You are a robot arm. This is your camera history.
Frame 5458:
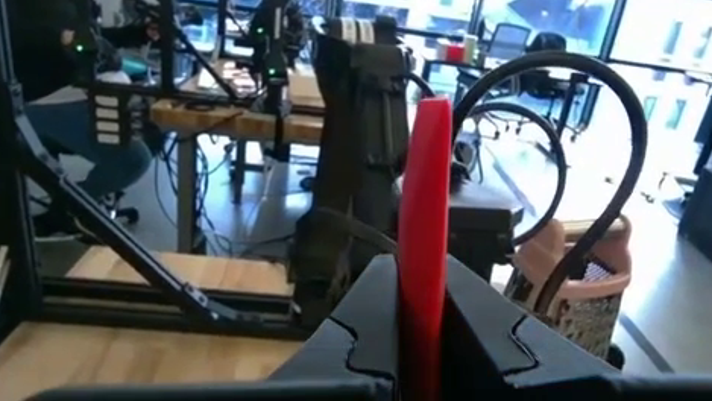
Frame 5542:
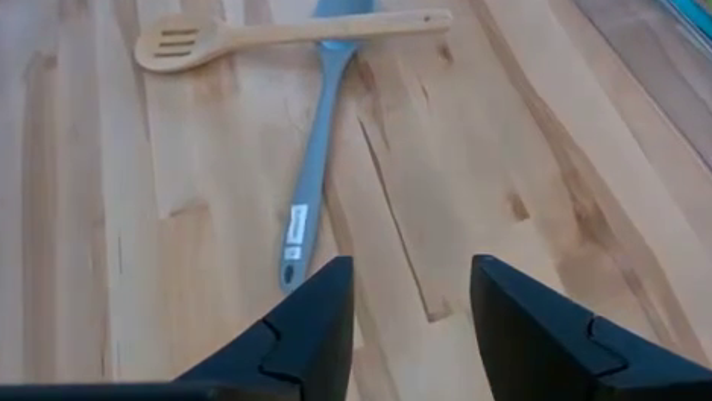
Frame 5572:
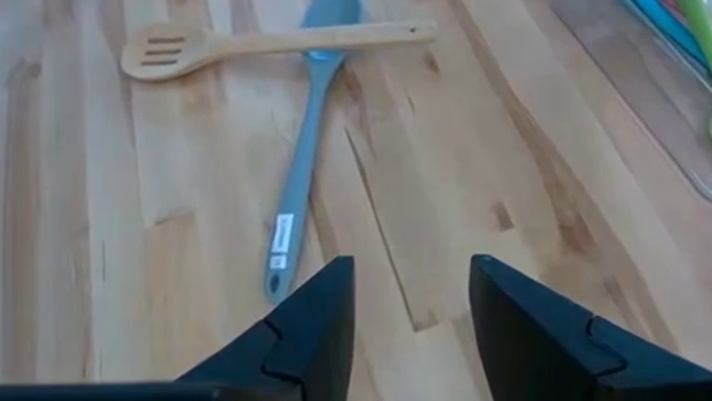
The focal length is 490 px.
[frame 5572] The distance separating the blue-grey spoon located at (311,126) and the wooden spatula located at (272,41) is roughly 0.090 meters.
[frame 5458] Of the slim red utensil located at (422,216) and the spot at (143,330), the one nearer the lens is the slim red utensil located at (422,216).
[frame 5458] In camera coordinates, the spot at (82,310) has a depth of 0.638 meters.
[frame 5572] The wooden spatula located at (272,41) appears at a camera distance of 0.416 meters.
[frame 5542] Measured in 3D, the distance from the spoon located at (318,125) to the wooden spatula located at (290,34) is 0.089 meters.
